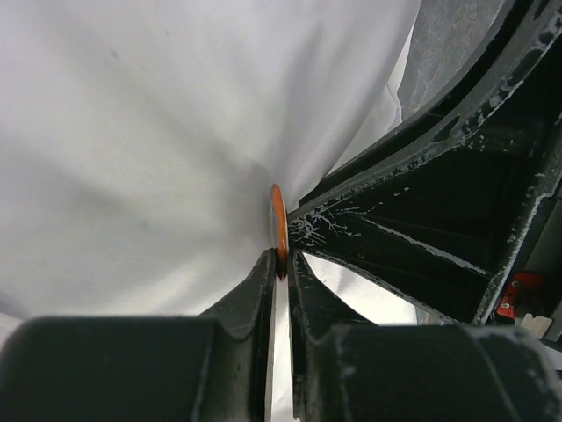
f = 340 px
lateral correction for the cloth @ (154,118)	left by 49 millimetres
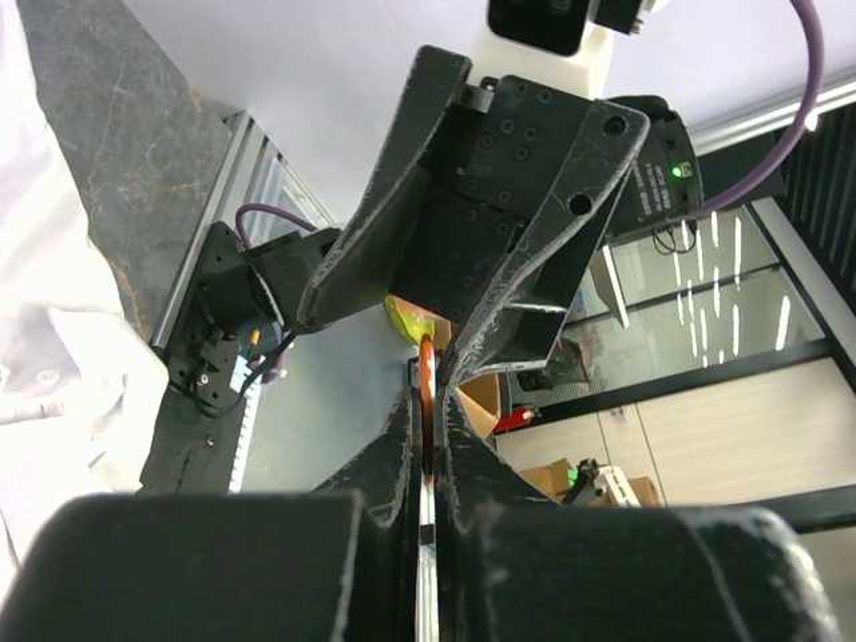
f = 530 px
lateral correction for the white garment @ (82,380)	left by 220 millimetres
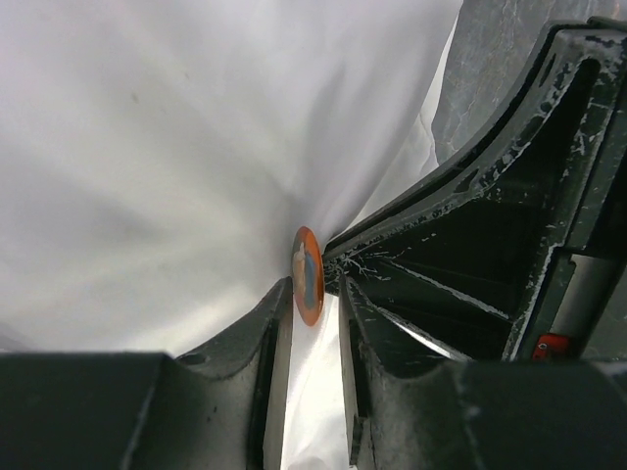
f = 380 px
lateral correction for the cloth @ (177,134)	left by 52 millimetres
